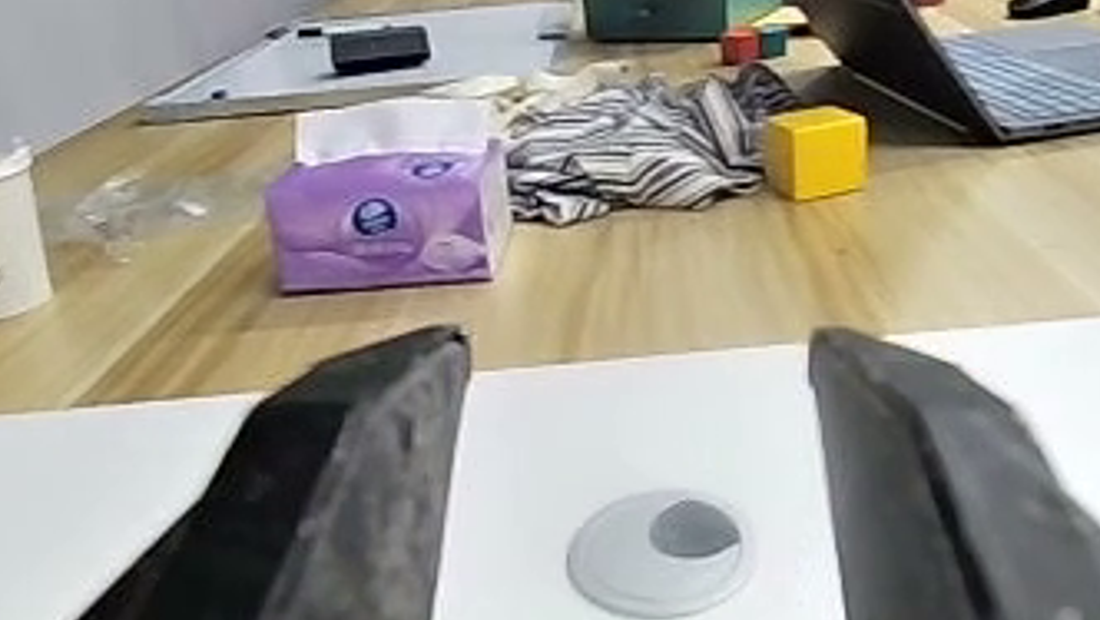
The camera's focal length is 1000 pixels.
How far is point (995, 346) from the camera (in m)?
0.39
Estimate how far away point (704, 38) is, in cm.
106.7
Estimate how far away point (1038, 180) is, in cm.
58.4
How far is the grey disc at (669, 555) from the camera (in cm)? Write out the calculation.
Actual span ≈ 5.5 cm
Edges: (568, 555), (750, 555)
Span in pixels = 750 − 568 = 182 px
Depth = focal length × actual span ÷ span in pixels = 1000 × 5.5 ÷ 182 = 30.2 cm
